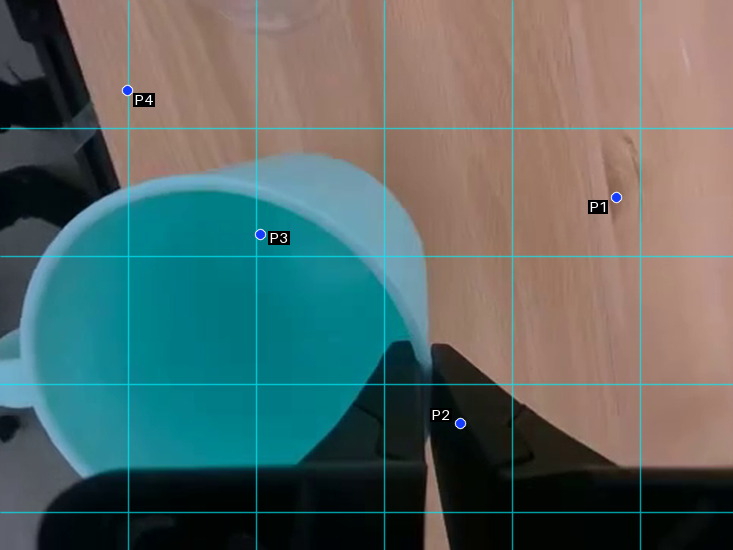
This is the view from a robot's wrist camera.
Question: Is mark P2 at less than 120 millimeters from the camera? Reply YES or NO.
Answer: YES

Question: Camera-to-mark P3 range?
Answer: 152 millimeters

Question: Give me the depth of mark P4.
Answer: 208 millimeters

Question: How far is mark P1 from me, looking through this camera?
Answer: 234 millimeters

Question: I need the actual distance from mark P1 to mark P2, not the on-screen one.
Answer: 201 millimeters

